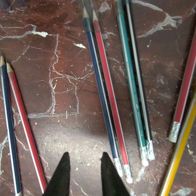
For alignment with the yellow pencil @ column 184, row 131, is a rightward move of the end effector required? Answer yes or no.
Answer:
yes
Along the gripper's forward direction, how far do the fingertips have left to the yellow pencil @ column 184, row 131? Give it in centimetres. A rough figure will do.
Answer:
4 cm forward.
